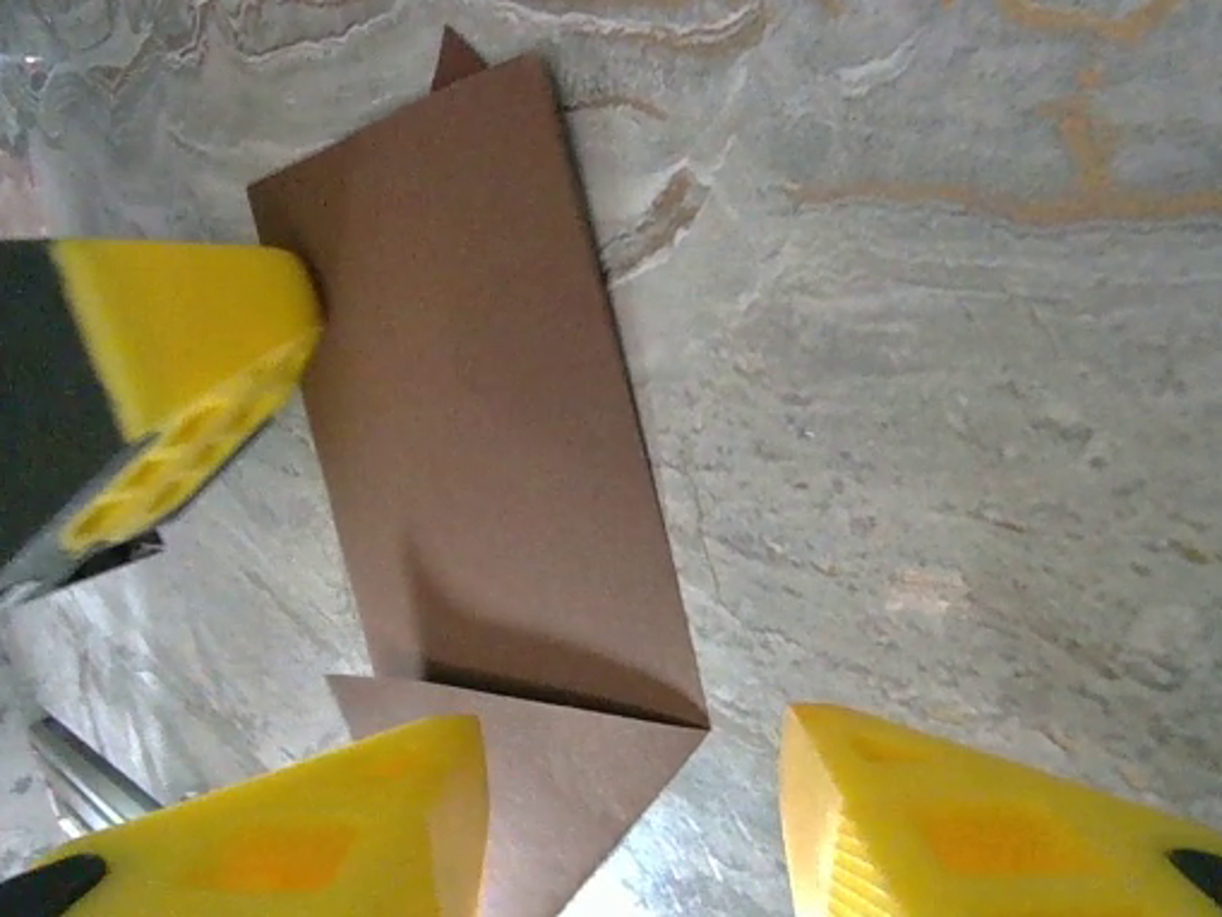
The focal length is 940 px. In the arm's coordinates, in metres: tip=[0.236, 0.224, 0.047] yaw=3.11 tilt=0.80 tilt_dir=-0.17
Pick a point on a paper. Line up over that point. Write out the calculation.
Paper: pixel (469, 397)
Where the gripper would land: (822, 622)
Gap right in the image ≈ -0.065 m
Gap up in the image ≈ 0.016 m
Image right, in the arm's axes = (cos(yaw), sin(yaw)) = (cos(3.11), sin(3.11)) = (-1.000, 0.032)
Image up, in the arm's axes = (-sin(yaw), cos(yaw)) = (-0.032, -1.000)
Move = gap right × image right + gap up × image up = -0.065 × (-1.000, 0.032) + 0.016 × (-0.032, -1.000) = (0.064, -0.018) m
New position = tip + move = (0.236, 0.224) + (0.064, -0.018) = (0.300, 0.206) m
Distance to move = √(0.064² + (-0.018)²) = 0.066 m
Lined up already (within 0.02 m)? 0.066 ≥ 0.02, so no
